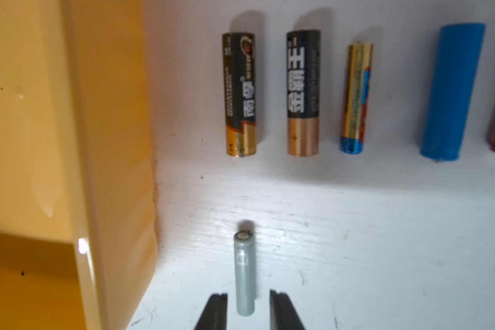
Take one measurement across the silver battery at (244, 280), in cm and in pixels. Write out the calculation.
Actual span ≈ 4.4 cm
Edge pixels: (243, 230), (246, 315)
Span in pixels = √((246 − 243)² + (315 − 230)²) = 85 px
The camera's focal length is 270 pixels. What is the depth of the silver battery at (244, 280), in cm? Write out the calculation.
Depth = focal length × actual span / span in pixels = 270 × 4.4 / 85 = 14.0 cm
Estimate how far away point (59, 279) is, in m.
0.164
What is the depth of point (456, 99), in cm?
10.2
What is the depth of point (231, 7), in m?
0.116
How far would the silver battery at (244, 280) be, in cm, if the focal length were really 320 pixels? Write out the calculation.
Depth = focal length × actual span / span in pixels = 320 × 4.4 / 85 = 16.6 cm
